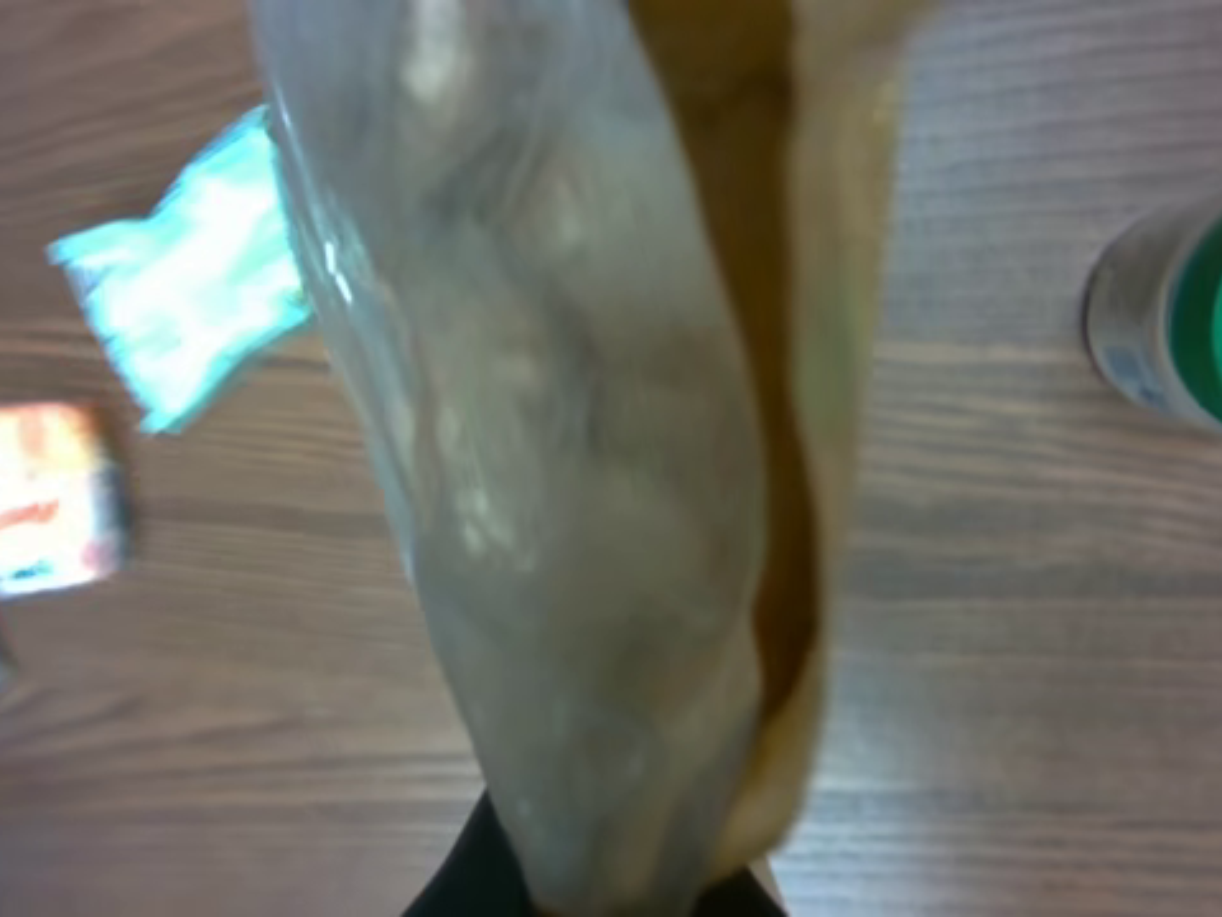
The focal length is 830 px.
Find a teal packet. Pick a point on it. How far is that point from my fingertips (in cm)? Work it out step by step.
Where the fingertips would meet: pixel (619, 758), depth ≈ 9.5 cm
Teal packet: pixel (184, 278), depth ≈ 29.1 cm
Ahead = object depth - fingertip depth = 29.1 - 9.5 = 19.6 cm
Right of the fingertips ≈ -15.5 cm
Down from the fingertips ≈ -9.7 cm
Total distance = √(ahead² + right² + down²) = √(19.6² + (-15.5)² + (-9.7)²) = 26.8 cm
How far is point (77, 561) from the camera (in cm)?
32.9
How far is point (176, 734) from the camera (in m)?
0.363
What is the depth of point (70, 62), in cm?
32.1
